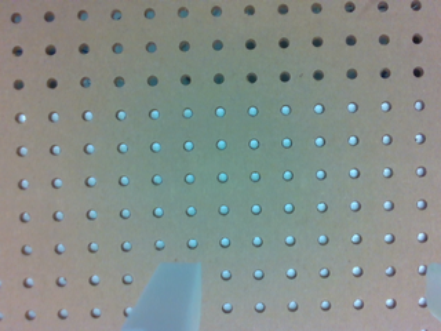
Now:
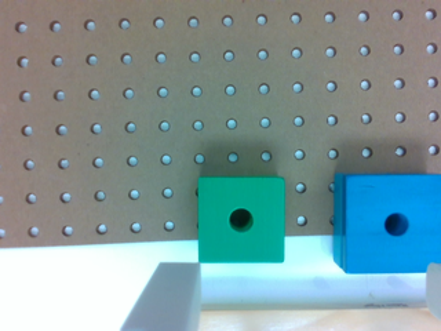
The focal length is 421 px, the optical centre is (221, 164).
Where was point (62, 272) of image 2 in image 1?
out of view
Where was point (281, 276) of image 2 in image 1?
out of view
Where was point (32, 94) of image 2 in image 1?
out of view
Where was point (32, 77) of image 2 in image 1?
out of view
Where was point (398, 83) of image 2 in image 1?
out of view
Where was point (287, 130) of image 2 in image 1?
out of view
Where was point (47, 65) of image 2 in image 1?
out of view
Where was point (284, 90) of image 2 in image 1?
out of view
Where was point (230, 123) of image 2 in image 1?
out of view
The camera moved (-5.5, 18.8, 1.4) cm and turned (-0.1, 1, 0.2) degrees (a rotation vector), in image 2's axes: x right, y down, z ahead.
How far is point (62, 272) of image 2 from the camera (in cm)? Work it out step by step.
In image 1: out of view, so can't triangulate
Depth by eye ≈ 31.2 cm
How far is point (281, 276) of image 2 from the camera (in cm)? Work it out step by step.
In image 1: out of view, so can't triangulate
Depth by eye ≈ 31.6 cm
